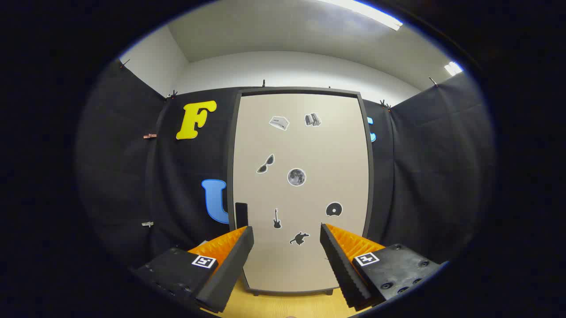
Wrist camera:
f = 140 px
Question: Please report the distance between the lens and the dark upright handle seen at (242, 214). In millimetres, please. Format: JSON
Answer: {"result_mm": 292}

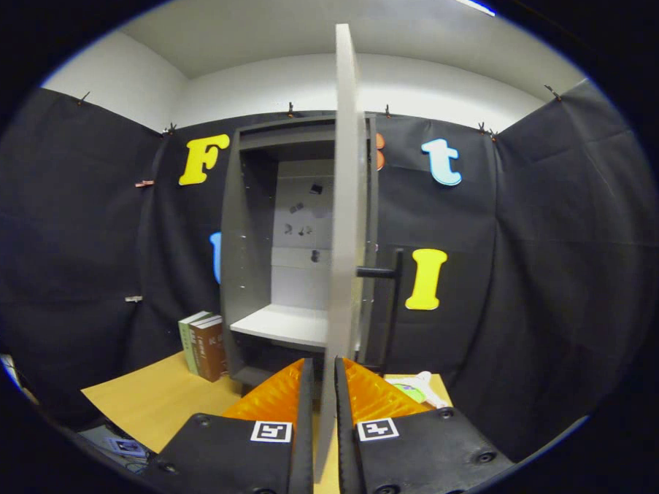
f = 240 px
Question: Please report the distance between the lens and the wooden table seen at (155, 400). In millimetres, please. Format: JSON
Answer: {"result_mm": 238}

